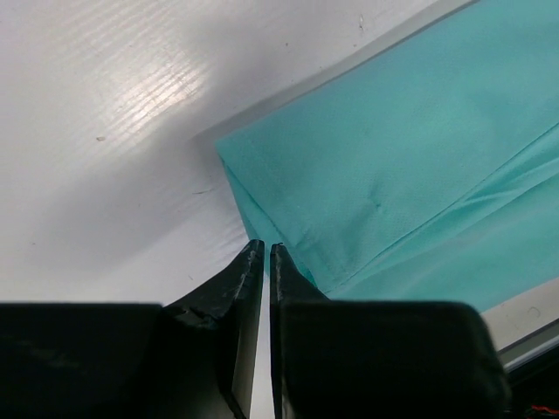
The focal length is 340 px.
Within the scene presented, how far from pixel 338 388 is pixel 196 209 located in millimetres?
172

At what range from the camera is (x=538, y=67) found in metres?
0.18

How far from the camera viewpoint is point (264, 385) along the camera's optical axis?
0.836ft

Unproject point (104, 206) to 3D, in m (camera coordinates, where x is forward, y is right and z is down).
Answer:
(0.184, -0.095, -0.003)

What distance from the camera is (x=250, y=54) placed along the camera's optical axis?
0.543ft

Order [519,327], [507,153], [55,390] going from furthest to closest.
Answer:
[519,327] → [507,153] → [55,390]

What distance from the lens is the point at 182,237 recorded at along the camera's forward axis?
0.20m

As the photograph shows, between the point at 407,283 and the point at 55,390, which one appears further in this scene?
the point at 407,283

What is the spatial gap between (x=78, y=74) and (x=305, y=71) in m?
0.11

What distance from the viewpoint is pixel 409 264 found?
216 millimetres

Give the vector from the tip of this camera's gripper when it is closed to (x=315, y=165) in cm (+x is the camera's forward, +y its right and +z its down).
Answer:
(3.6, 2.6, -4.2)

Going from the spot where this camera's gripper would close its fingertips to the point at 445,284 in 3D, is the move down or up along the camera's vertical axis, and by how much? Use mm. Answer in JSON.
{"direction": "down", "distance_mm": 31}

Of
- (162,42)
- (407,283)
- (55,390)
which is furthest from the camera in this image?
(407,283)

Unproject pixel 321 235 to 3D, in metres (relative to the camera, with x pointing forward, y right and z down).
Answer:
(0.197, 0.024, 0.013)

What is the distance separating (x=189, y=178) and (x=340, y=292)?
0.11 meters

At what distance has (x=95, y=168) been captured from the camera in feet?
0.58

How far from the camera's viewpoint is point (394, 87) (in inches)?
6.95

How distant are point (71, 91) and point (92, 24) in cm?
3.2

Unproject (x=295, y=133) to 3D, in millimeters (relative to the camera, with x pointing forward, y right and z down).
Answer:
(179, 8, -42)

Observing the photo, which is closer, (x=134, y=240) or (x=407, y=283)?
(x=134, y=240)

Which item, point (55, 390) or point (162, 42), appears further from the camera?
point (162, 42)

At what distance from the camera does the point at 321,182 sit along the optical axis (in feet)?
0.62

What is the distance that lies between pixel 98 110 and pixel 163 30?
49 millimetres

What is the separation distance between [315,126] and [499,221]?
135 mm

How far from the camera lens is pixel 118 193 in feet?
0.60

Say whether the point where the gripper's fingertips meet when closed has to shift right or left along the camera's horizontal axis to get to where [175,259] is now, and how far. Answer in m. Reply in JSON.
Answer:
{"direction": "left", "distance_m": 0.056}

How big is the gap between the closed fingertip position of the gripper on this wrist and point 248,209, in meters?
0.04
